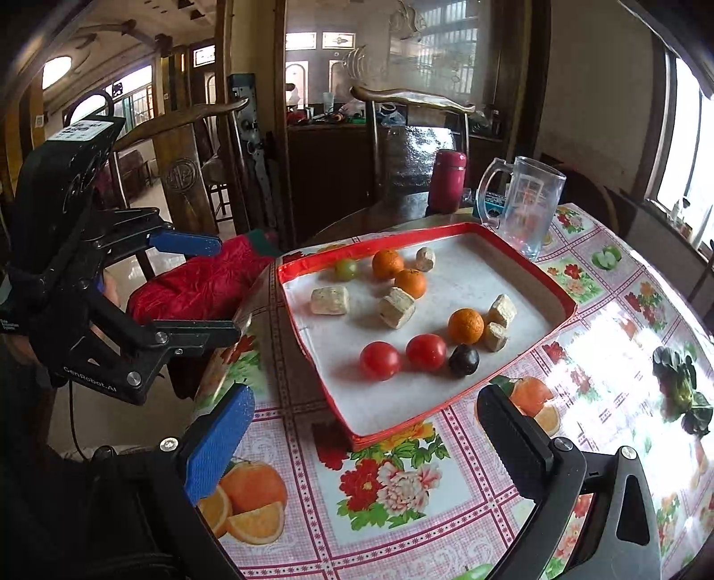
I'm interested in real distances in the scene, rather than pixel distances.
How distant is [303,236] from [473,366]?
1281 millimetres

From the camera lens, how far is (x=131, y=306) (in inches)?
19.88

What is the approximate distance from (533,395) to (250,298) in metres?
0.322

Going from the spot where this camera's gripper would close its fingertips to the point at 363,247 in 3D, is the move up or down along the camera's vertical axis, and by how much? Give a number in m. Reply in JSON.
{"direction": "up", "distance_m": 0.108}

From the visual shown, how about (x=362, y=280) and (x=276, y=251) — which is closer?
(x=362, y=280)

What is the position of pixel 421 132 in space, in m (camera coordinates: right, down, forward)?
(0.161, -0.492, 0.650)

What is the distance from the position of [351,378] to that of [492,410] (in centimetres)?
14.6

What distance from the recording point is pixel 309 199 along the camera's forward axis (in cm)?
121.3

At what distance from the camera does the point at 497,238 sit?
0.352m

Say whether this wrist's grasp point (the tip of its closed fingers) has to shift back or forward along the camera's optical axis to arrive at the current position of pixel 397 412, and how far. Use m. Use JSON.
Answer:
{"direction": "forward", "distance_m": 0.073}

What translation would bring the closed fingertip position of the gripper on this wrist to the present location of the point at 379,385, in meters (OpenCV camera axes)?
(0.011, 0.028, 0.090)

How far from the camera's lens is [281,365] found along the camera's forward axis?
0.230 metres

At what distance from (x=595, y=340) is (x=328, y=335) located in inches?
12.92

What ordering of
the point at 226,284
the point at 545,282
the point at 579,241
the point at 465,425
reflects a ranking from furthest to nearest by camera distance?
the point at 226,284
the point at 579,241
the point at 545,282
the point at 465,425

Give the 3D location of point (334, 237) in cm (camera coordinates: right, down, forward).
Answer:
(-5.0, -11.7, 44.9)

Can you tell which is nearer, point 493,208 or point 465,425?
point 465,425

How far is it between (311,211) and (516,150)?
4.579 ft

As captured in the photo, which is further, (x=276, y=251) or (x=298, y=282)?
(x=276, y=251)

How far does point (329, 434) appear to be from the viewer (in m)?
0.189

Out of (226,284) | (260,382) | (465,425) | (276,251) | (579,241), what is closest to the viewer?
(465,425)

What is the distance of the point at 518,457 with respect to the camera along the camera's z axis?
71 millimetres

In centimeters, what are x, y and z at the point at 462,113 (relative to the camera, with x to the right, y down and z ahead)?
(32.9, -65.3, 71.5)

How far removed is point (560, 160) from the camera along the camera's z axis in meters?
1.263

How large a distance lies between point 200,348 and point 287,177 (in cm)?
118.5

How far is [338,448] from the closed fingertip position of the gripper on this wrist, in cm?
8.6

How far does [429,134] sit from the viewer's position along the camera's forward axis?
0.659 m

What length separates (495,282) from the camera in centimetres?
32.4
